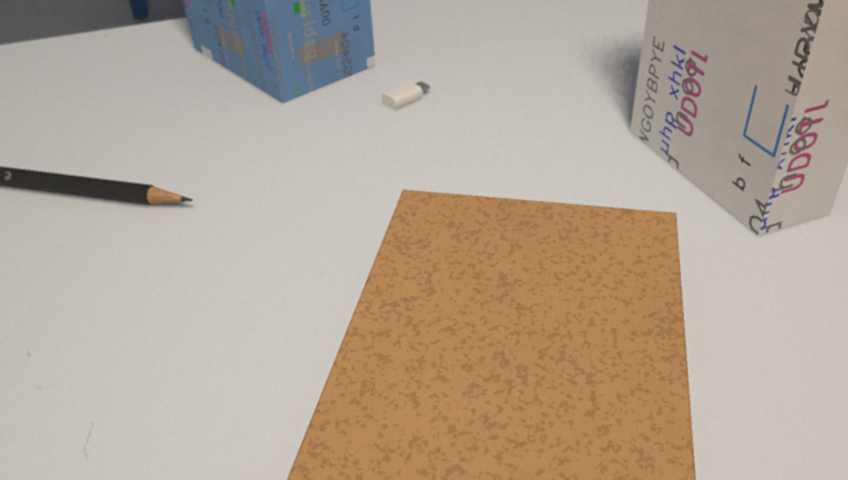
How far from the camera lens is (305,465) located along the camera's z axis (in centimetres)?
20.8

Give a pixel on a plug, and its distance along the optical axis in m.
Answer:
(404, 94), 0.400 m

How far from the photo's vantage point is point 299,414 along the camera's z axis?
24.7 cm

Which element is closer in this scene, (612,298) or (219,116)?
(612,298)

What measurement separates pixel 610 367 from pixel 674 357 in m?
0.020

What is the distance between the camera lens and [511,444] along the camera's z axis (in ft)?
0.690

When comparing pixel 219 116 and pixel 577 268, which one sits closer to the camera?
pixel 577 268

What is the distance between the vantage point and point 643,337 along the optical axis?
240 millimetres

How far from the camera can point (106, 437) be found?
243 millimetres

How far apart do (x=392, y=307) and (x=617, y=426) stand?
8.1cm

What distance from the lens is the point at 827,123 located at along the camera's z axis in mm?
284

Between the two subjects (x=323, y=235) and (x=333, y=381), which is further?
(x=323, y=235)

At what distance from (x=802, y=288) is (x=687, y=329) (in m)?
0.050

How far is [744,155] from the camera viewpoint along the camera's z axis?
0.303m

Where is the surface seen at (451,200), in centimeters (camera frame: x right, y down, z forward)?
(1.1, -1.5, 30.1)

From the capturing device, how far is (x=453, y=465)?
206 mm

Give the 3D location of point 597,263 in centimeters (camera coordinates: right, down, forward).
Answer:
(5.9, 0.8, 26.8)

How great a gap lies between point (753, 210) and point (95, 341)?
25.1cm
